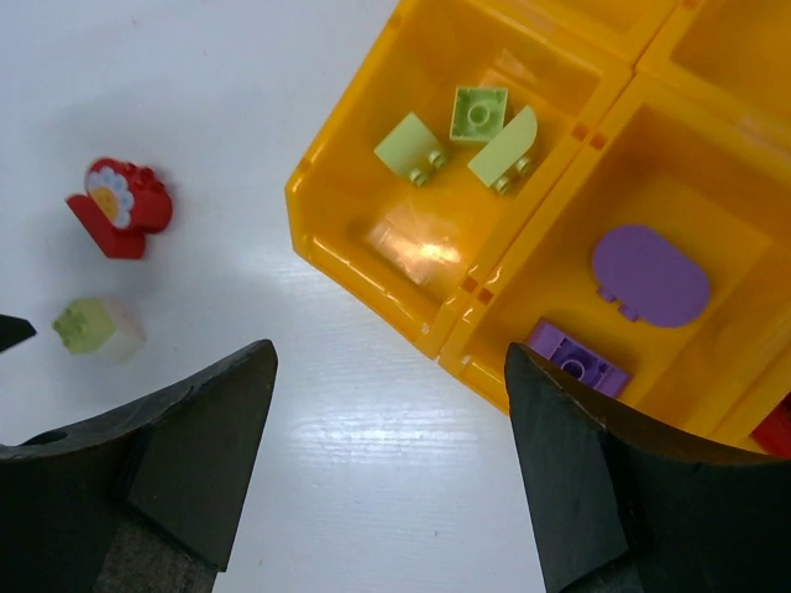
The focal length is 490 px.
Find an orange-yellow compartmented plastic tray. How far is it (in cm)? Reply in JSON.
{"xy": [408, 247], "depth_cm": 32.6}
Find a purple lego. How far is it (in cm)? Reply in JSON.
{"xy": [660, 287], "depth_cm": 25.3}
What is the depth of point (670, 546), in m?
0.060
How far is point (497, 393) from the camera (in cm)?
27.2
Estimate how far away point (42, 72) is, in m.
0.422
